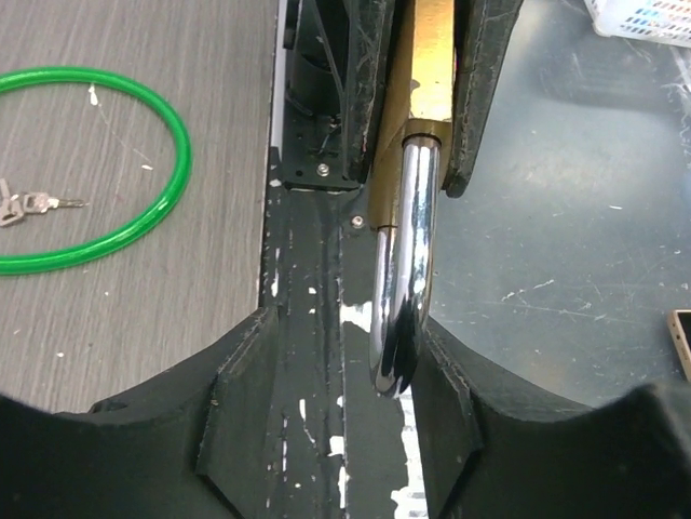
Which of point (203, 373) and point (274, 72) is at the front, depth-wise?
point (203, 373)
Find the depth of point (397, 78). In centimeters, please.
10.2
How far from the camera would you say point (290, 442) is? In centimeters, please.
31.4
How far into the scene is point (139, 280), counting from the camera? In centimeters, please.
34.1
What's nearer the camera in this picture, point (124, 50) or point (456, 470)?
point (456, 470)
If you stretched a string from point (139, 280) straight to point (203, 373), how long would it be? In centimeters, please.
27.9
